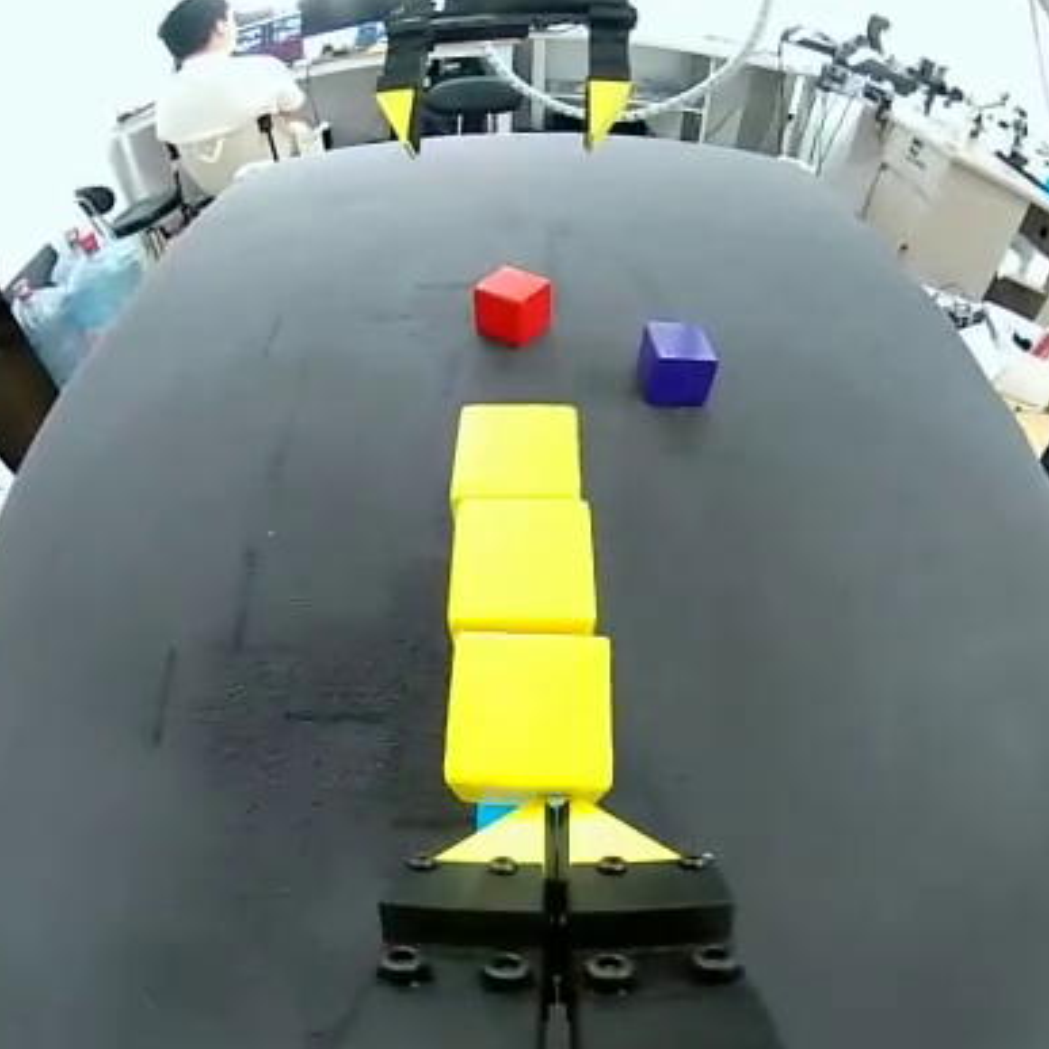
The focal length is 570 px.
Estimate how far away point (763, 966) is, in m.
0.153
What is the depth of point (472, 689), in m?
0.105
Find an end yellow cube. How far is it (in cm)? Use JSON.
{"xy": [513, 445], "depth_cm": 13.6}
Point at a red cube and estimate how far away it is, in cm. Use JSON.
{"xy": [513, 302], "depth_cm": 26.6}
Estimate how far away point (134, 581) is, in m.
0.213
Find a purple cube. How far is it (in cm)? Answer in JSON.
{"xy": [676, 359], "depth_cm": 24.8}
